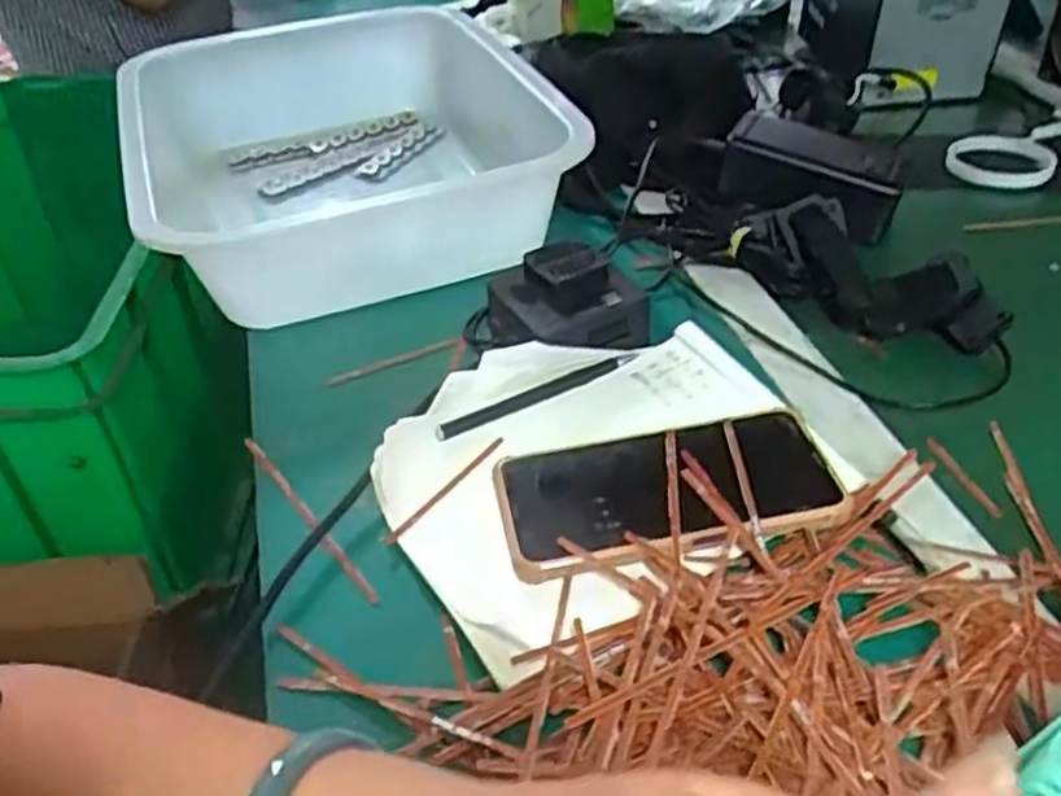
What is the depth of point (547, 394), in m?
0.502
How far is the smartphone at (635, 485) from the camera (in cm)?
44.0
